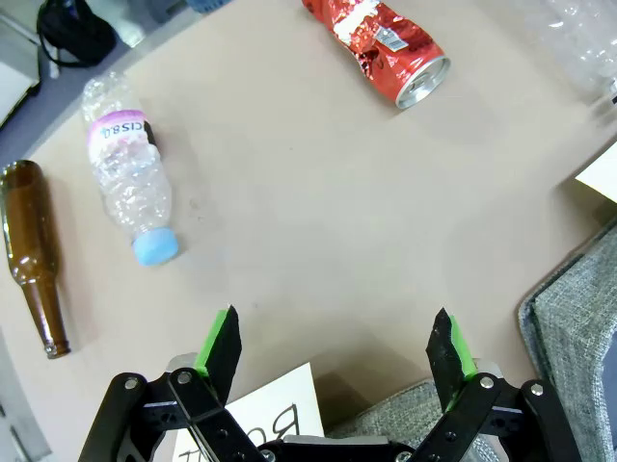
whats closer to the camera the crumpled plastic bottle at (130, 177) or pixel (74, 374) The crumpled plastic bottle at (130, 177).
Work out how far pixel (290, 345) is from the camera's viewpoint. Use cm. Approx. 24.3 centimetres.
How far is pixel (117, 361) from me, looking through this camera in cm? Approx. 26.6 centimetres.
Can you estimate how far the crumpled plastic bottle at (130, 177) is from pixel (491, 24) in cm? Approx. 32.3 centimetres.
